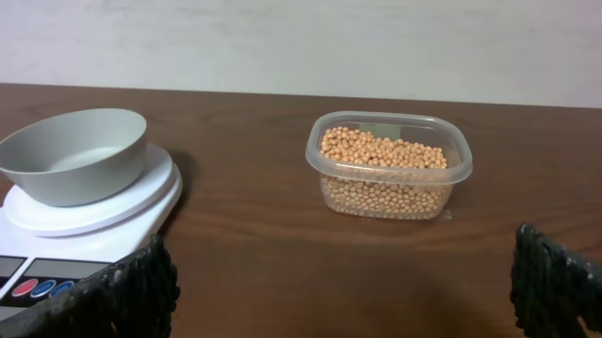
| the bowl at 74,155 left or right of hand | Left. |
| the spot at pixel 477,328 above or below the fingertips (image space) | Below. |
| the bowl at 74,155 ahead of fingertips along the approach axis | 25.0 centimeters. |
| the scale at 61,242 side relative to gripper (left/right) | Left. |
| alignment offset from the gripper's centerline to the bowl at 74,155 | 27.8 centimeters to the left / 8.7 centimeters down. |
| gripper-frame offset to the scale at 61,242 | 23.4 centimeters to the left / 12.3 centimeters down / 15.5 centimeters forward. |
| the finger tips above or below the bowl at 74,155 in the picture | Below. |
